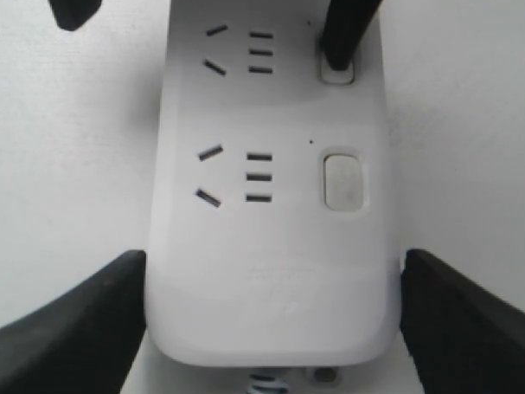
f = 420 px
### what's the in-plane offset to the power strip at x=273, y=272 from the tool tip's line
(in centimeters)
0.2 centimeters left, 1.1 centimeters up

### Estimate depth: the power strip. (in centimeters)
11.1 centimeters

